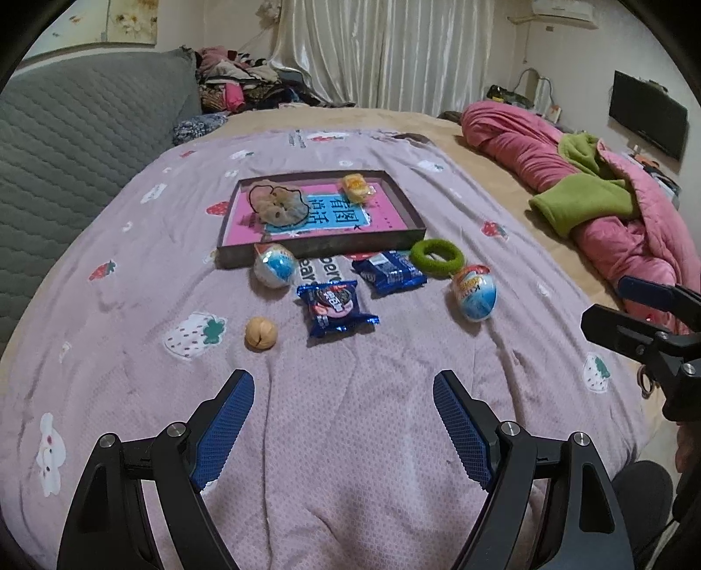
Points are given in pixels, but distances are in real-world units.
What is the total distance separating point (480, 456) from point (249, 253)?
1.155 feet

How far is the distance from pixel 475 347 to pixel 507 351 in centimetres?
4.1

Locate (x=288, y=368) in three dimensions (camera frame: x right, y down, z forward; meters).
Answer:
(-0.055, 0.065, 0.247)

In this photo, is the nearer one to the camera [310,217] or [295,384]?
[295,384]

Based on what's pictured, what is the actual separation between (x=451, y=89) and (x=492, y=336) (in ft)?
10.39

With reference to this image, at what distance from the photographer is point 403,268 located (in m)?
0.32

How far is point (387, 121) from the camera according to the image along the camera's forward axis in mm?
1107

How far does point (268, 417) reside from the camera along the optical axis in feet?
0.69

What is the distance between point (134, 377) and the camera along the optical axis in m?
0.22

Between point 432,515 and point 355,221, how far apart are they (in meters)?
0.41

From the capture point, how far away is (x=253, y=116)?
3.951 feet

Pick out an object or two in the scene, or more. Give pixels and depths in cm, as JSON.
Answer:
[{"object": "bed", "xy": [350, 438], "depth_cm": 19.9}, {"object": "tray", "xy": [407, 234], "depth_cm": 38.1}]

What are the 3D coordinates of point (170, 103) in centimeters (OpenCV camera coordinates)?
(-85.7, -95.6, 84.0)

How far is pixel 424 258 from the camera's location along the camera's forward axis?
34.6 cm

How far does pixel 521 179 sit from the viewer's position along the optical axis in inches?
28.02

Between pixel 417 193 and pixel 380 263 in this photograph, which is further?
pixel 417 193

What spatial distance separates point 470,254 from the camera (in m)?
0.38

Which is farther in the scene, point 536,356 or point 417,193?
point 417,193
